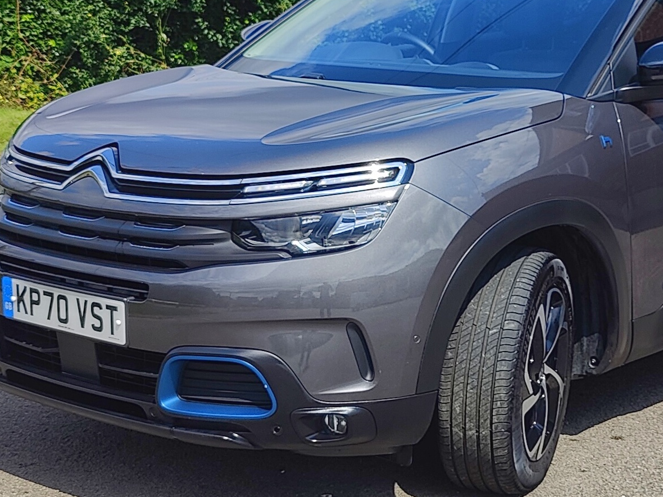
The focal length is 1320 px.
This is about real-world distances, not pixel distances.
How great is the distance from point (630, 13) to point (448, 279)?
1397mm

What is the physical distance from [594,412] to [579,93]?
1357mm

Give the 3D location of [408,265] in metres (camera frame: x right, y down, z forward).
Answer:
(0.21, 0.05, 3.59)

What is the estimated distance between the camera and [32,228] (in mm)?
3992

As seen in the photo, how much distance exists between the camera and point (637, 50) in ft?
14.6

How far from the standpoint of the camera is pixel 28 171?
13.5ft

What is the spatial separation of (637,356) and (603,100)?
913 mm

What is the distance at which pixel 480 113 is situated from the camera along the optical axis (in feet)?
13.0

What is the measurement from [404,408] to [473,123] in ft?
2.84

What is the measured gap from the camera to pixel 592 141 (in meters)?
4.14

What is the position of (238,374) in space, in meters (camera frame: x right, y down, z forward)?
(-0.25, 0.34, 3.65)

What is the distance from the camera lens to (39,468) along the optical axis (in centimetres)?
445

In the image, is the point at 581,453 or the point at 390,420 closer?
the point at 390,420

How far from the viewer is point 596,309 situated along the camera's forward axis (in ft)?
14.2

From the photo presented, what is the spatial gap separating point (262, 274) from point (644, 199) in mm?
1457

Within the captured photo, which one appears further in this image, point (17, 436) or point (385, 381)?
point (17, 436)

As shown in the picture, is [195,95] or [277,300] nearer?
[277,300]

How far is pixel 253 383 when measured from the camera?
3.65 m

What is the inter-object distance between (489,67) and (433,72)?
0.19 m

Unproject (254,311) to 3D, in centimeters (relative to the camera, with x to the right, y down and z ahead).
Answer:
(-20, 17, 354)

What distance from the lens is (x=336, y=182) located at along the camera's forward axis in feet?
11.8
